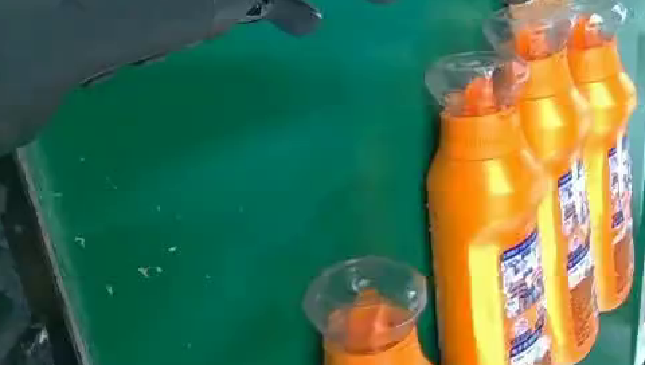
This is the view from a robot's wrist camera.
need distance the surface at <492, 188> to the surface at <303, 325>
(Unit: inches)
5.6 in

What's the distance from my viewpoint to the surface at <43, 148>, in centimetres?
20.6 cm

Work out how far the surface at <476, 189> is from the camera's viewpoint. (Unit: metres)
0.357 m

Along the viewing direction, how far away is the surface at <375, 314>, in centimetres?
28.9 cm

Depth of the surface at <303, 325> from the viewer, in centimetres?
32.0 cm

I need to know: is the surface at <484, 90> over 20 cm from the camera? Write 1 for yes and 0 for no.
1

